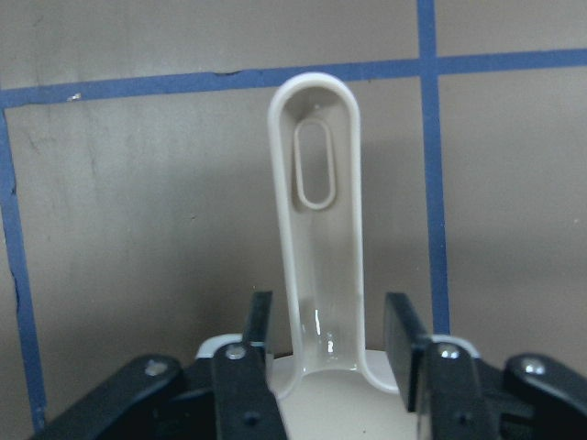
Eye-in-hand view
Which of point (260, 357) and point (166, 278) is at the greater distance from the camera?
Point (166, 278)
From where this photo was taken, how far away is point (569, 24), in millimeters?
About 238 mm
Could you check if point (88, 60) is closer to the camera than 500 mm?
Yes
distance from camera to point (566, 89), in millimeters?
About 241 mm
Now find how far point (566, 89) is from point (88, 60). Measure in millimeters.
About 266 mm
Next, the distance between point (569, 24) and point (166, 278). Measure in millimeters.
About 268 mm
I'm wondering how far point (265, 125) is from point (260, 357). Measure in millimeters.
About 160 mm
